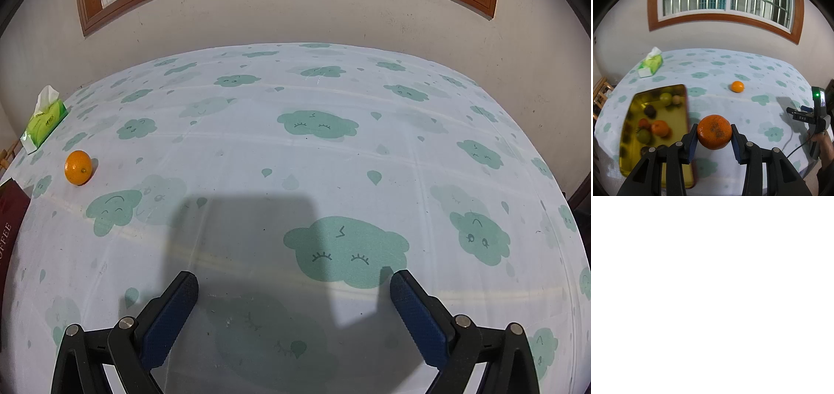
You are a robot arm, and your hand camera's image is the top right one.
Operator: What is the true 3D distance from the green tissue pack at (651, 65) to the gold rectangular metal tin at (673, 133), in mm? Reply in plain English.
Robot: Straight-line distance, the green tissue pack at (651, 65) to the gold rectangular metal tin at (673, 133): 338 millimetres.
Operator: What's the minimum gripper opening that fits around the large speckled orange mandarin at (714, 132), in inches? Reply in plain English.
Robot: The breadth of the large speckled orange mandarin at (714, 132) is about 1.5 inches.
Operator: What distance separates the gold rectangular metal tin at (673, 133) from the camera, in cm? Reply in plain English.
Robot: The gold rectangular metal tin at (673, 133) lies at roughly 19.4 centimetres from the camera.
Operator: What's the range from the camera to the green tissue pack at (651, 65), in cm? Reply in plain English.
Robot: The green tissue pack at (651, 65) has a depth from the camera of 32.8 centimetres.
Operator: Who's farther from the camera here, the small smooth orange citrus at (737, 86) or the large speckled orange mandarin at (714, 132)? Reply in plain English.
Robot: Ranking the small smooth orange citrus at (737, 86) and the large speckled orange mandarin at (714, 132) by depth, the farther comes out as the small smooth orange citrus.
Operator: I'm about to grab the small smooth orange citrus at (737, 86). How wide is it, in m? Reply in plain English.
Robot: The breadth of the small smooth orange citrus at (737, 86) is about 0.040 metres.
